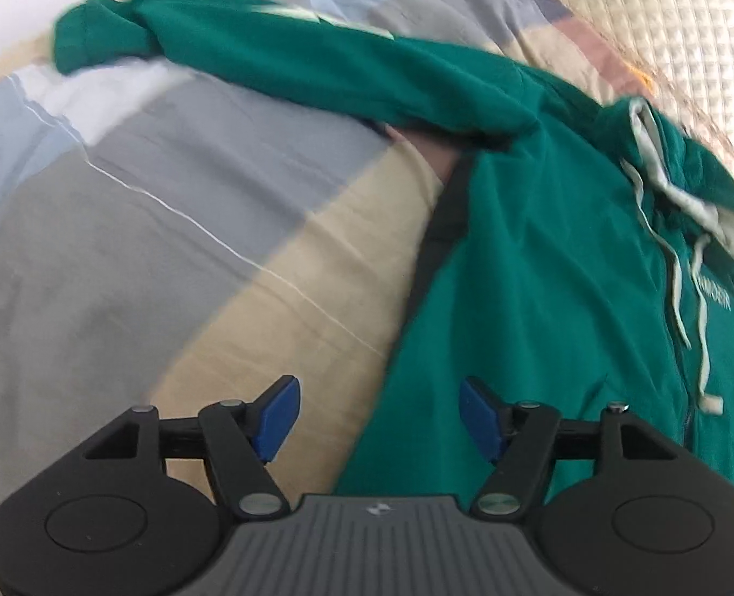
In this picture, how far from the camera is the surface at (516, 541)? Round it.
5 cm
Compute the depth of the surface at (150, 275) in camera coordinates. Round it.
19 cm
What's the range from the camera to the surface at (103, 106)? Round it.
23 cm
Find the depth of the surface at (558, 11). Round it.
57 cm
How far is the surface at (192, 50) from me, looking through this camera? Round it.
27 cm
